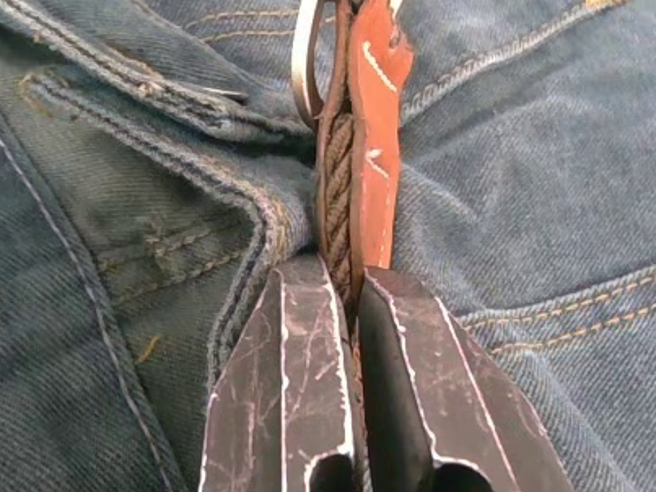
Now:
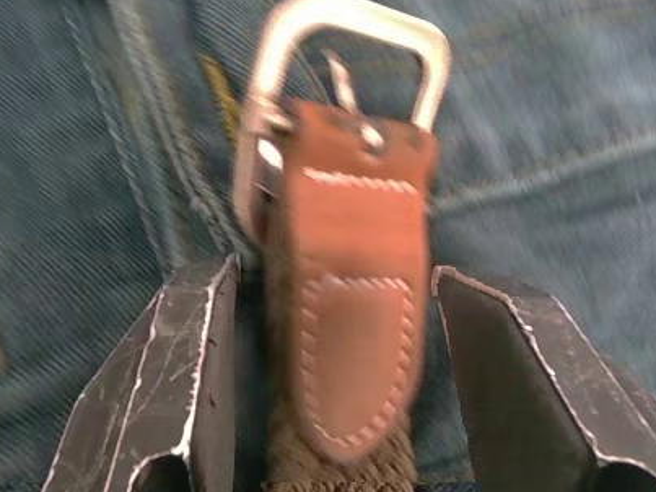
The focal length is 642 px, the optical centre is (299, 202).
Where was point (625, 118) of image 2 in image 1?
[470, 45]
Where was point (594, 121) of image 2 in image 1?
[444, 54]
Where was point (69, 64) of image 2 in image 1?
out of view
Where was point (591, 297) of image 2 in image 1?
[465, 201]
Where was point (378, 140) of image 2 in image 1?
moved
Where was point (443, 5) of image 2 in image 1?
out of view
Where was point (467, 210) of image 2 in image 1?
hidden
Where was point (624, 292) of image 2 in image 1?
[493, 192]
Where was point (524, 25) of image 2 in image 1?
out of view
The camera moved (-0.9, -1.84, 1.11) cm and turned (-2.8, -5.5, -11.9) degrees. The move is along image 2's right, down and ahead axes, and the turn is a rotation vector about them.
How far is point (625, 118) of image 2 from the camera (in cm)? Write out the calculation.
Match in image 1: (470, 45)
Lens distortion: small
With the camera's turn undone = (470, 45) rotated by (2.8, 5.5, 11.9) degrees = (574, 53)
Shift in y = 53 - 118 = -65 px
Pixels from centre = 53 - 202 = -149 px
Depth = (focal length * move down - pixels from centre * move ahead) / shift = (642 * (-1.84) - (-149) * 1.11) / (-65) = (-1181.28 - (-165.39)) / (-65) = -1015.89 / (-65) = 15.6 cm
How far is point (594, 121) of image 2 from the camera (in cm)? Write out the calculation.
Match in image 1: (444, 54)
Lens distortion: small
With the camera's turn undone = (444, 54) rotated by (2.8, 5.5, 11.9) degrees = (544, 57)
Shift in y = 57 - 121 = -64 px
Pixels from centre = 57 - 202 = -145 px
Depth = (focal length * move down - pixels from centre * move ahead) / shift = (642 * (-1.84) - (-145) * 1.11) / (-64) = (-1181.28 - (-160.95)) / (-64) = -1020.33 / (-64) = 15.9 cm
